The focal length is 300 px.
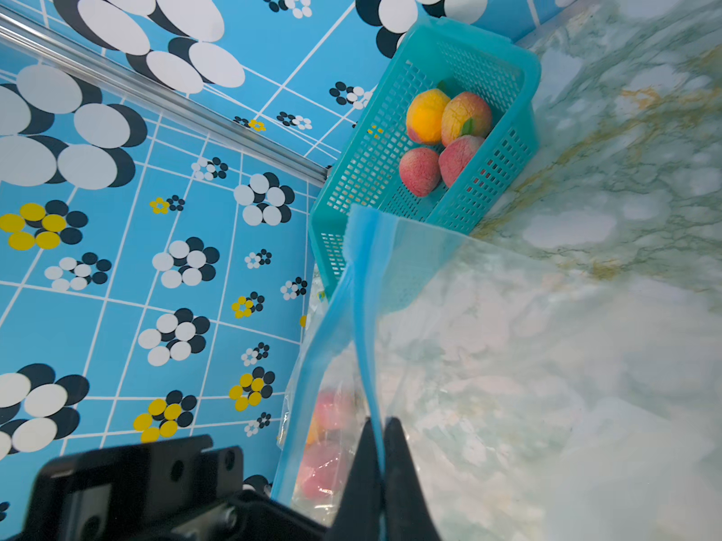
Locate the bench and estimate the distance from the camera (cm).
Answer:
(670, 139), 25.4 cm

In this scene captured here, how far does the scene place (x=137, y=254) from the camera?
1.920 ft

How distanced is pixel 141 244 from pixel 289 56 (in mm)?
421

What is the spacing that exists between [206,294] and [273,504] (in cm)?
60.6

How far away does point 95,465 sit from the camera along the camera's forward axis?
0.344 feet

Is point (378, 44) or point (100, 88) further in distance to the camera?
point (100, 88)

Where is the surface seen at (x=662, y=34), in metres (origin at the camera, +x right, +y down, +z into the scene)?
(0.288, -0.211, 0.274)

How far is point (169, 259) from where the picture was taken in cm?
61.5

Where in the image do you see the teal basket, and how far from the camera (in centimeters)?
(361,187), 55.9 centimeters

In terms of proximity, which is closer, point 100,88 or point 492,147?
point 492,147

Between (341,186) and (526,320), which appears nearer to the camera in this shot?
(526,320)

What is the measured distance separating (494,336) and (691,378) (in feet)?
0.506

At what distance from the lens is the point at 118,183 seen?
571 millimetres

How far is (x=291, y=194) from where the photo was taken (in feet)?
2.533

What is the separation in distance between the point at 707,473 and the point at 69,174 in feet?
2.814

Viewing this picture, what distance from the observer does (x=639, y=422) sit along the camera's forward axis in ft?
0.768

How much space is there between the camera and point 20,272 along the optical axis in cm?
49.8

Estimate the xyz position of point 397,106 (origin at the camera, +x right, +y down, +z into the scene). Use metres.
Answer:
(0.061, -0.250, 0.487)

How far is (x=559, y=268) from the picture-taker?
11.90 inches
